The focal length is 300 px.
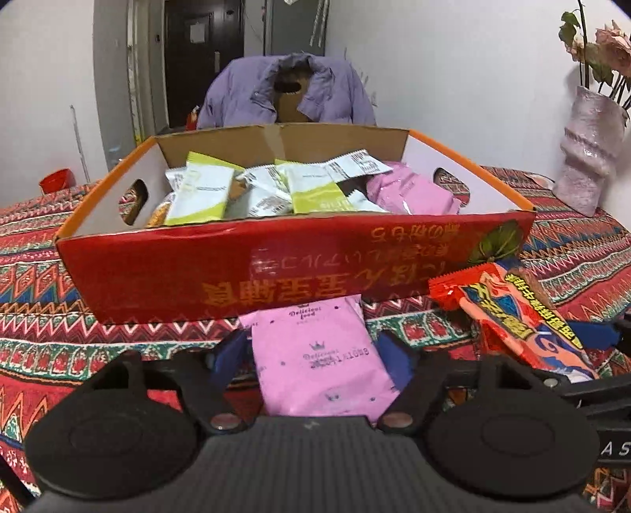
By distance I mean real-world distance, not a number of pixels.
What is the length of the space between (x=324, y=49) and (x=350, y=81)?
1893 millimetres

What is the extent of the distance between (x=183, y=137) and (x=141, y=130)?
11.131 feet

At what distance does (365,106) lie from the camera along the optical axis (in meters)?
0.915

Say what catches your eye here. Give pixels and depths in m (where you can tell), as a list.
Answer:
- purple jacket [253,82]: 0.814 m
- cardboard box [197,272]: 0.147 m
- pink snack packet [316,355]: 0.131 m
- pale pink vase [588,150]

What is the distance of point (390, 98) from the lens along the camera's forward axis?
131.8 cm

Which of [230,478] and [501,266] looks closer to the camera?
[230,478]

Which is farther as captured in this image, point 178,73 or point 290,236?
point 178,73

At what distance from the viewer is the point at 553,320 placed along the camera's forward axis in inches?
5.61

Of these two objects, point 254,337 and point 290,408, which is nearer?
point 290,408

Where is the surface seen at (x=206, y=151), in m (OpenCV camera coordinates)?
(-0.123, -0.130, 0.311)

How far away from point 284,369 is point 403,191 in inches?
7.68

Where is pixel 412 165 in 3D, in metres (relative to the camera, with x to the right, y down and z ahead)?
(0.126, -0.124, 0.343)

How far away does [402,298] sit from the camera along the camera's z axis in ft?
0.636

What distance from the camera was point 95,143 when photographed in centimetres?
181.9

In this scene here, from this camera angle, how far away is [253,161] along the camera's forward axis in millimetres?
331

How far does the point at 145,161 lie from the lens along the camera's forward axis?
25.3 centimetres

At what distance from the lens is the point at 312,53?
7.184 feet

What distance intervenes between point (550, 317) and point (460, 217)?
0.095 metres
